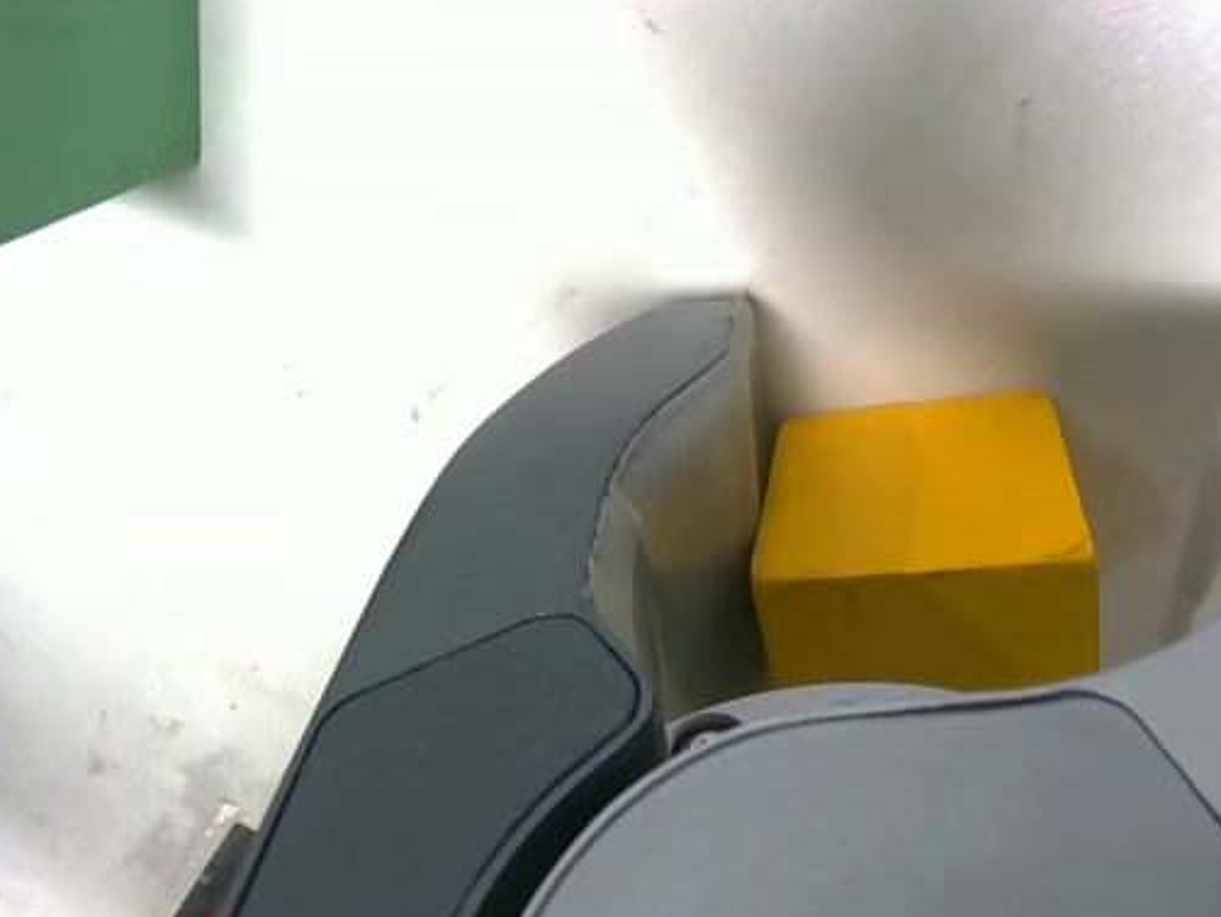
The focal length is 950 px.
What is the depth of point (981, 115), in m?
0.122
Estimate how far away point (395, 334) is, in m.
0.150
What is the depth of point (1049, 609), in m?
0.109
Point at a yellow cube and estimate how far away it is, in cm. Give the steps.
Location: (925, 550)
Opposite edges: (756, 566), (1087, 532)
Size in pixels = √((1087 − 756)² + (566 − 532)²) = 333 px
True size ≈ 3.9 cm
Distance from the camera = focal length × true size ÷ size in pixels = 950 × 3.9 ÷ 333 = 11.1 cm
